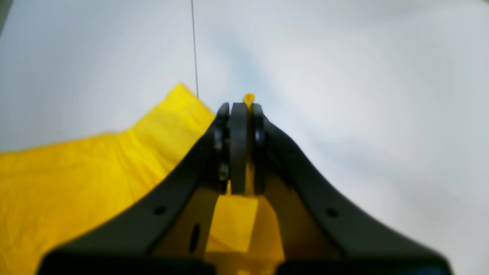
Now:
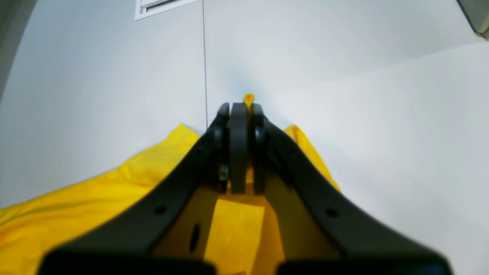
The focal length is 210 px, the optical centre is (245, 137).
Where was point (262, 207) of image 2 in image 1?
hidden
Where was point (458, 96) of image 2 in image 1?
[475, 54]
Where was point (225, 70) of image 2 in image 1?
[217, 33]
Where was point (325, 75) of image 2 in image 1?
[327, 34]
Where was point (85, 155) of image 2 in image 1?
[72, 130]
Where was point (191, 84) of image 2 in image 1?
[180, 49]
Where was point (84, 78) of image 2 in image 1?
[64, 47]
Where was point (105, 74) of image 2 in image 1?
[87, 42]
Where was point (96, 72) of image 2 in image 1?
[77, 40]
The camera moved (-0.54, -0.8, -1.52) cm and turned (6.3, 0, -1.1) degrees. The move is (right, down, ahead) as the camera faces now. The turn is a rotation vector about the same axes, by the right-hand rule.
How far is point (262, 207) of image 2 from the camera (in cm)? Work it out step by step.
Match in image 1: hidden, so can't triangulate
Depth ~ 20.1 cm
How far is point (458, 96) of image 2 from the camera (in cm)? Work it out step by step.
Match in image 1: (475, 54)
Lens distortion: too large to triangulate
Depth ~ 19.0 cm
